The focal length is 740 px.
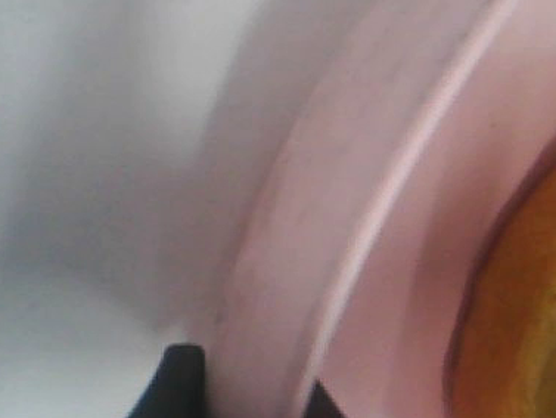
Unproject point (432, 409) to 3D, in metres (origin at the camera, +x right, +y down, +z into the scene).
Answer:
(0.031, 0.040, 0.151)

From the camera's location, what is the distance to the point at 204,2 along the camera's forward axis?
103 mm

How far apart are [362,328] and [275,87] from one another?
45mm

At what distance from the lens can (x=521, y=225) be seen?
147 mm

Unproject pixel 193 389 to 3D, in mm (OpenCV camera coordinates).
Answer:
(-11, 25, 100)

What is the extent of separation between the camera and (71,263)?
104mm

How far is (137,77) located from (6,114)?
19 mm

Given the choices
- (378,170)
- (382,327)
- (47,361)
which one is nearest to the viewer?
(378,170)

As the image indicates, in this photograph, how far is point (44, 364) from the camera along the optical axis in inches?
4.22

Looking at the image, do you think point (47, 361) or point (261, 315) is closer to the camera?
point (261, 315)

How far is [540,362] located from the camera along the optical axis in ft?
0.44

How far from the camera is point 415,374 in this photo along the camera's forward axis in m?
0.14

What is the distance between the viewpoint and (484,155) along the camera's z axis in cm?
13.2

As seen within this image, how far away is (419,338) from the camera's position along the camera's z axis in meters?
0.14

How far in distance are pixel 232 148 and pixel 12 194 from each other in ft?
0.12

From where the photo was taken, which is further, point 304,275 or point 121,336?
point 121,336

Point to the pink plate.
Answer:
(378, 238)

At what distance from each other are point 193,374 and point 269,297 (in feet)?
0.09
